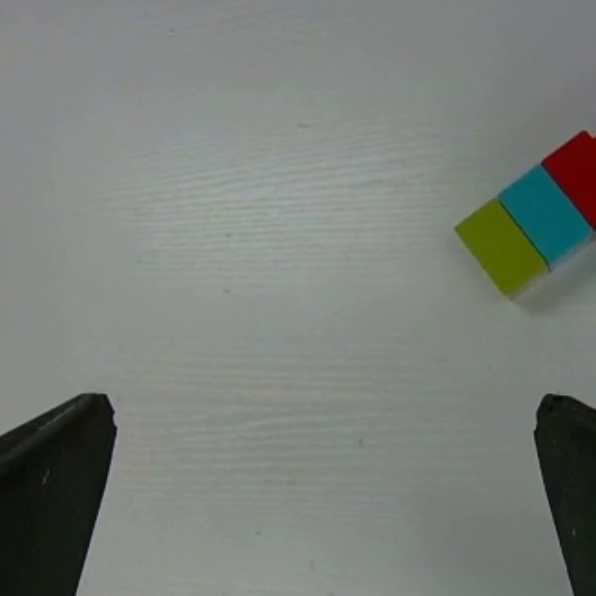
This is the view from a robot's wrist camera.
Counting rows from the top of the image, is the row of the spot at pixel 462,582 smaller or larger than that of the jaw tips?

larger

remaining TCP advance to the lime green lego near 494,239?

11 centimetres

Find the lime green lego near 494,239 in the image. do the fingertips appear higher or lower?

lower

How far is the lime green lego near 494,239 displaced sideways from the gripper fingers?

right 6 centimetres

